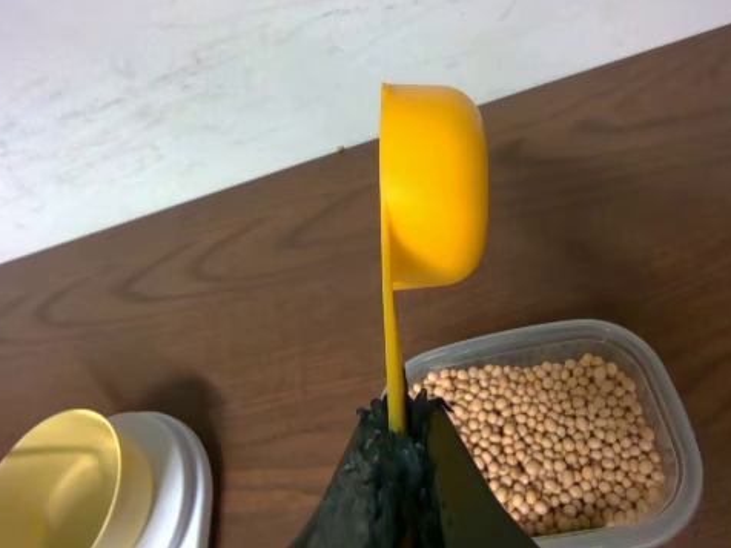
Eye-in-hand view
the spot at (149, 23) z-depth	17 inches.
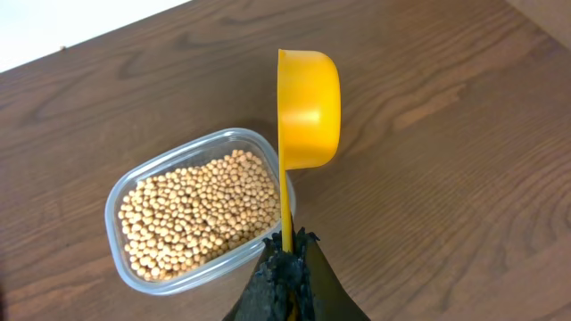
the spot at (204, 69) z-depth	16 inches.
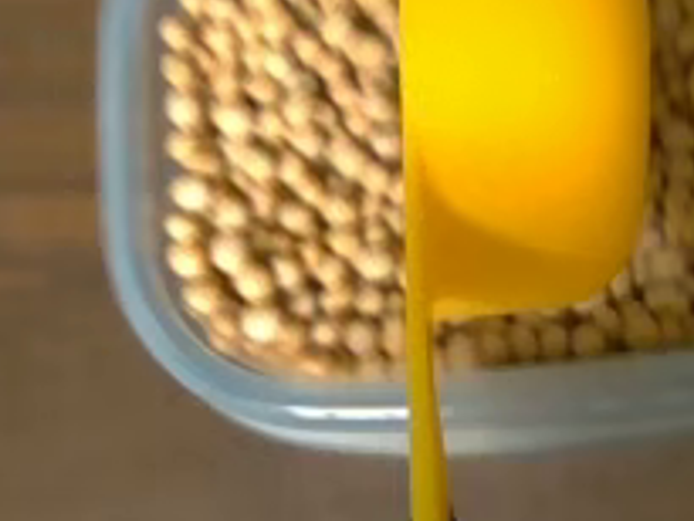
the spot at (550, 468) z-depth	9 inches.
